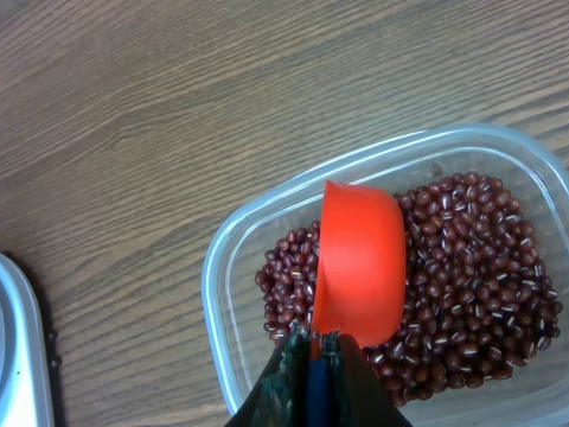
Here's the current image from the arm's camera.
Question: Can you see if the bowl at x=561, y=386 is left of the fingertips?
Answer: No.

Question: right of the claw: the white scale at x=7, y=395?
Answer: No.

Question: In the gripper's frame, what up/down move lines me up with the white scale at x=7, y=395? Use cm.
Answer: 15.2 down

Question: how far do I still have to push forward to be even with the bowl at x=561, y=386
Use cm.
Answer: 2.4

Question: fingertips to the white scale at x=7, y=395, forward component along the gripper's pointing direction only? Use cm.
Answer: 11.3

